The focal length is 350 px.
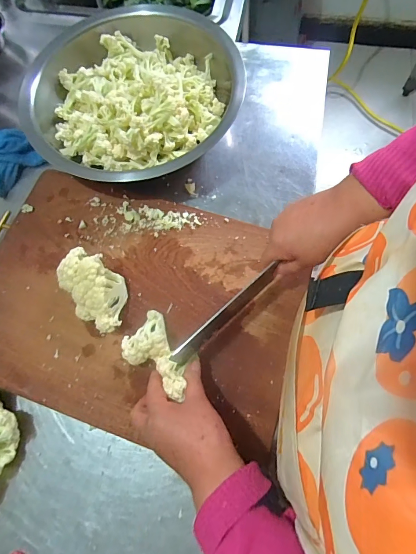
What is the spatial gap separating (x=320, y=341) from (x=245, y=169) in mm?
377

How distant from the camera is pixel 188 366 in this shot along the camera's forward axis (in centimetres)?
46.5

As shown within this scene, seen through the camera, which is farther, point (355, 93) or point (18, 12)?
point (355, 93)

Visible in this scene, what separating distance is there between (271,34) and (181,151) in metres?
1.098

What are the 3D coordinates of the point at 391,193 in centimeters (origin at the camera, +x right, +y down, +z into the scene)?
(18.0, -8.4, 32.8)

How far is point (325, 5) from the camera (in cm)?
143.8

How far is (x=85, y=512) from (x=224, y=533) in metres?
0.257

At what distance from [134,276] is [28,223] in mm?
198

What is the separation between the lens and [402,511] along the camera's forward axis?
0.521 feet

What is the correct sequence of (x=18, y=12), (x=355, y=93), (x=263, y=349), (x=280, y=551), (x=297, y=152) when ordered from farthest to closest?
(x=355, y=93) > (x=18, y=12) > (x=297, y=152) > (x=263, y=349) > (x=280, y=551)

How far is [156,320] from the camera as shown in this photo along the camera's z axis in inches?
19.60

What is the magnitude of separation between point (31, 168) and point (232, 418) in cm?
52.8

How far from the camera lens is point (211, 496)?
13.32 inches

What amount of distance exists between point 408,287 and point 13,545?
0.553 meters

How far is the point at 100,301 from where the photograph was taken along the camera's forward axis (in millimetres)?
472

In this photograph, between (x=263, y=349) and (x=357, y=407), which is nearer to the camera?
(x=357, y=407)

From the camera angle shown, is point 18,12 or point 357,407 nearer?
point 357,407

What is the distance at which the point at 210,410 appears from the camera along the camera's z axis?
0.406 m

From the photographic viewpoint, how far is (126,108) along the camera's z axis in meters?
0.517

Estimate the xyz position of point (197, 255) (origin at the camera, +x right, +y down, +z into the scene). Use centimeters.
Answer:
(-1.5, -3.7, 53.6)

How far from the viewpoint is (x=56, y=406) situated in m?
0.500

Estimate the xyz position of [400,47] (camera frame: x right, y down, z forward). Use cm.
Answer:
(95.7, -113.7, 154.0)

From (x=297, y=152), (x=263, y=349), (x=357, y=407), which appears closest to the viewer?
(x=357, y=407)
